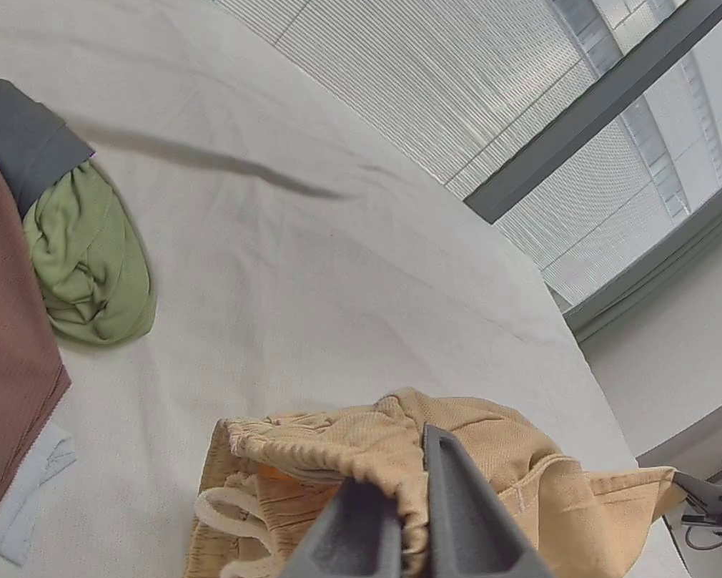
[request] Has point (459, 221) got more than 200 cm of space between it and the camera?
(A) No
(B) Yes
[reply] (A) No
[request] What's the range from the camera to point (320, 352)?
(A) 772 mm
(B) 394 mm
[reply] (B) 394 mm
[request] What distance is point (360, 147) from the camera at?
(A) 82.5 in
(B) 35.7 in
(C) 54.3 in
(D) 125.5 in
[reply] (B) 35.7 in
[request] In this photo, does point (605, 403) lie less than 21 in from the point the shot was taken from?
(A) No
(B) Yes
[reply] (A) No
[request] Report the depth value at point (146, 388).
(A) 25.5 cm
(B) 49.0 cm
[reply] (A) 25.5 cm
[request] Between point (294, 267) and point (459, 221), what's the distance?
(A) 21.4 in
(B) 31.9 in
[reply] (B) 31.9 in
